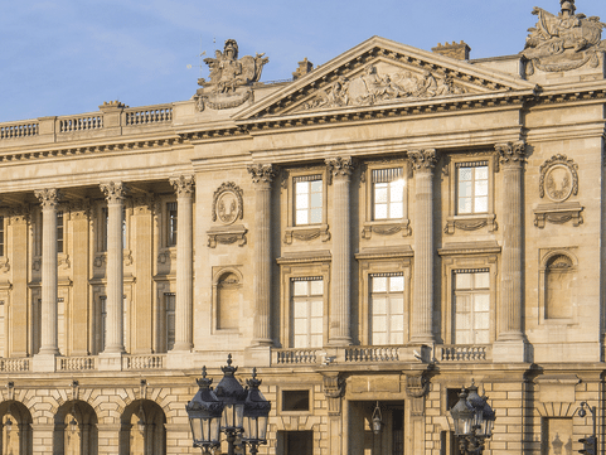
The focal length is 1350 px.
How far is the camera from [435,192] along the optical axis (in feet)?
164

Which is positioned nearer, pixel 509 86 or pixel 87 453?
pixel 509 86

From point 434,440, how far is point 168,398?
11.9m

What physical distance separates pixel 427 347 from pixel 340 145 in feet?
27.5

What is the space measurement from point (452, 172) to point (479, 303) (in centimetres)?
493

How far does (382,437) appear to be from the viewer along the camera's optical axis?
5139 cm

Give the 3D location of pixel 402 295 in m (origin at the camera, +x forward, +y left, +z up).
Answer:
(50.41, -3.71, -2.54)

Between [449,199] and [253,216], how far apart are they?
26.2 ft

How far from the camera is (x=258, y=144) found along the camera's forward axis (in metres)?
52.6

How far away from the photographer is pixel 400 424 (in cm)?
5191

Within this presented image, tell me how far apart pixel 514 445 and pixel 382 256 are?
28.3 ft

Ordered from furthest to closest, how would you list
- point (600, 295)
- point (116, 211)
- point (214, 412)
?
point (116, 211)
point (600, 295)
point (214, 412)

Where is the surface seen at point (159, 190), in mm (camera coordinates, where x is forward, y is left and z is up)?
(57794, 6134, 1561)

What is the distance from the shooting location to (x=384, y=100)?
50199 mm

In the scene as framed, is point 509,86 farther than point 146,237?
No

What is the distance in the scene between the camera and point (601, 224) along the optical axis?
47.0 metres

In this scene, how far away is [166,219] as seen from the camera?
57.9 m

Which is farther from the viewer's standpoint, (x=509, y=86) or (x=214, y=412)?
(x=509, y=86)

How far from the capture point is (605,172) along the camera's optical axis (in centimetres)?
4743

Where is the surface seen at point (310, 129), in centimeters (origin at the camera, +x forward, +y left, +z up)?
(5169, -29, 376)

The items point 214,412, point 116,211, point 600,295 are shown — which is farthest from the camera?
point 116,211

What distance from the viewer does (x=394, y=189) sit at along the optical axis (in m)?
50.9

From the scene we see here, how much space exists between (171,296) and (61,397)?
6224mm
